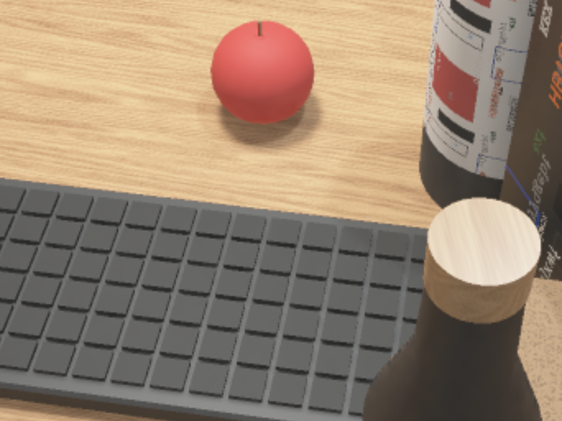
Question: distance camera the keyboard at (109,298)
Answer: 21.3 in.

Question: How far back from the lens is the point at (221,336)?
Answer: 20.6 in.

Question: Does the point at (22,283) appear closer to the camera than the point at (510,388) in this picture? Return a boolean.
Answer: False

